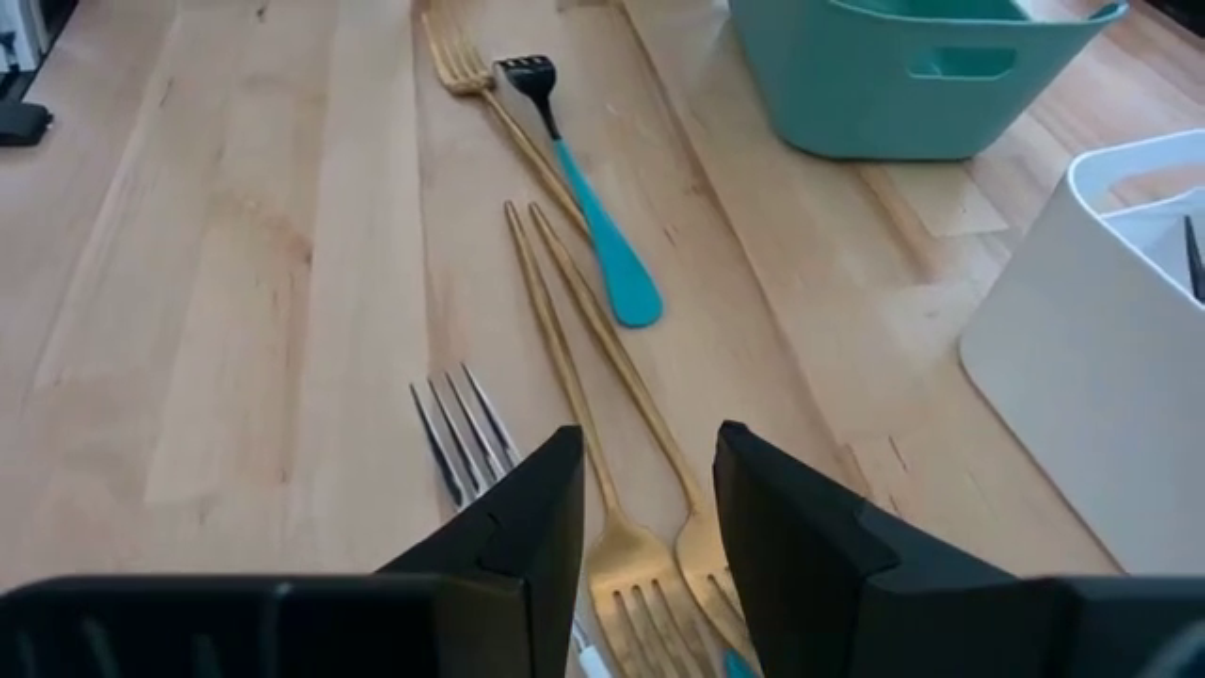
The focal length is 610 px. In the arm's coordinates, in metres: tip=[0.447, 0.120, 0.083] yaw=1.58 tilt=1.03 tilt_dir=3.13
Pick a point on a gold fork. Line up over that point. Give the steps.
Gold fork: pixel (633, 581)
Going straight down, the gripper lands at: (626, 594)
Offset right in the picture ≈ 0.003 m
Offset up in the picture ≈ 0.004 m
Picture right, in the arm's axes = (cos(yaw), sin(yaw)) = (cos(1.58), sin(1.58)) = (-0.009, 1.000)
Picture up, in the arm's axes = (-sin(yaw), cos(yaw)) = (-1.000, -0.009)
Move = offset right · picture right + offset up · picture up = 0.003 · (-0.009, 1.000) + 0.004 · (-1.000, -0.009) = (-0.004, 0.003) m
New position = tip + move = (0.447, 0.120) + (-0.004, 0.003) = (0.443, 0.123) m
Distance to move = √((-0.004)² + 0.003²) = 0.005 m
Lined up before moving (within 0.02 m)? 0.005 < 0.02, so yes
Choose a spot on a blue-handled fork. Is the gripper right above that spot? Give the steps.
Blue-handled fork: pixel (530, 72)
Going straight down, the gripper lands at: (626, 594)
Offset right in the picture ≈ -0.045 m
Offset up in the picture ≈ 0.249 m
Picture right, in the arm's axes = (cos(yaw), sin(yaw)) = (cos(1.58), sin(1.58)) = (-0.009, 1.000)
Picture up, in the arm's axes = (-sin(yaw), cos(yaw)) = (-1.000, -0.009)
Move = offset right · picture right + offset up · picture up = -0.045 · (-0.009, 1.000) + 0.249 · (-1.000, -0.009) = (-0.249, -0.047) m
New position = tip + move = (0.447, 0.120) + (-0.249, -0.047) = (0.198, 0.073) m
Distance to move = √((-0.249)² + (-0.047)²) = 0.253 m
Lined up (within 0.02 m)? 0.253 ≥ 0.02, so no
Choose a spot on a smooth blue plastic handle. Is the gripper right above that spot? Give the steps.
Smooth blue plastic handle: pixel (633, 294)
Going straight down, the gripper lands at: (626, 594)
Offset right in the picture ≈ 0.006 m
Offset up in the picture ≈ 0.117 m
Picture right, in the arm's axes = (cos(yaw), sin(yaw)) = (cos(1.58), sin(1.58)) = (-0.009, 1.000)
Picture up, in the arm's axes = (-sin(yaw), cos(yaw)) = (-1.000, -0.009)
Move = offset right · picture right + offset up · picture up = 0.006 · (-0.009, 1.000) + 0.117 · (-1.000, -0.009) = (-0.117, 0.005) m
New position = tip + move = (0.447, 0.120) + (-0.117, 0.005) = (0.330, 0.125) m
Distance to move = √((-0.117)² + 0.005²) = 0.117 m
Lined up (within 0.02 m)? 0.117 ≥ 0.02, so no
